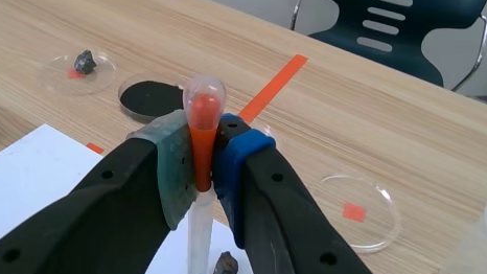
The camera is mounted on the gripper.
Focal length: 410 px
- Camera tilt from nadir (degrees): 47
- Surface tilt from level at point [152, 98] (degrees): 1
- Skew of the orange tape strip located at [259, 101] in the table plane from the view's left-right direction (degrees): 60
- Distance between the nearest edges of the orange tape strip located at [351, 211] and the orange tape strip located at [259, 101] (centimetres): 15.0
